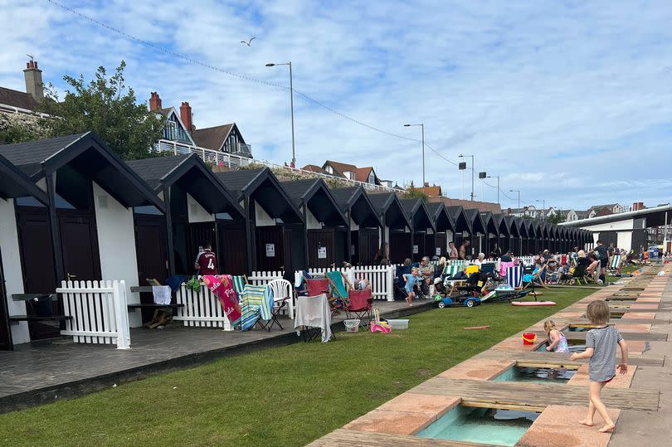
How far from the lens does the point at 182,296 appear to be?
1018 centimetres

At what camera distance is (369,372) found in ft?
21.7

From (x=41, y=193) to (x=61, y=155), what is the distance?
0.82m

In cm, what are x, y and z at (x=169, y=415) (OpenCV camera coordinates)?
(-163, 189, 504)

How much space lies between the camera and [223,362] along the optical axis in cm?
748

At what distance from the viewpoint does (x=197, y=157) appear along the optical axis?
433 inches

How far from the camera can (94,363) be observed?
268 inches

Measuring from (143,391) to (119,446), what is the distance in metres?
1.78

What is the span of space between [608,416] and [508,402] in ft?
3.56

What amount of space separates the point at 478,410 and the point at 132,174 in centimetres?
714

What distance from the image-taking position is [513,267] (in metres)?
16.6

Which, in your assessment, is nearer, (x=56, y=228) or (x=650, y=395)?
(x=650, y=395)

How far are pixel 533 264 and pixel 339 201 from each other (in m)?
11.7

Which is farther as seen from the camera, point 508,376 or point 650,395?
point 508,376

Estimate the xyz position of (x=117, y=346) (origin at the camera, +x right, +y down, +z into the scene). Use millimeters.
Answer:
(-3408, 1914, 8000)

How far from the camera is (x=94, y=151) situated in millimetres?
9016

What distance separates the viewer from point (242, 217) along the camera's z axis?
40.7 ft

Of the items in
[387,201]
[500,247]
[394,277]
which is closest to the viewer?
[394,277]

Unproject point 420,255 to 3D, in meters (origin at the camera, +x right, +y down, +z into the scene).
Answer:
(3.77, 1.45, 22.98)

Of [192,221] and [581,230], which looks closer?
[192,221]

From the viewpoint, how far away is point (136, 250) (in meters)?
10.6

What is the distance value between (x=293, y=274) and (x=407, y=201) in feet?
27.2

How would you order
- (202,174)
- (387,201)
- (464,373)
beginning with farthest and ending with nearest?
(387,201) > (202,174) > (464,373)
